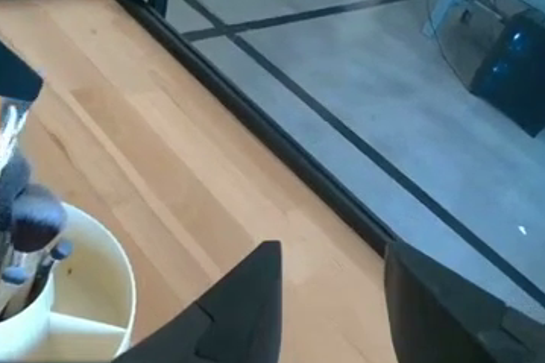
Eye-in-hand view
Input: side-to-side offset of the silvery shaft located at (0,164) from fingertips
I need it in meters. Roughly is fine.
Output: left 0.15m
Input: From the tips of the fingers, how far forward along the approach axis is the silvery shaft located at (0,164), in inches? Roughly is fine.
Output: 5in
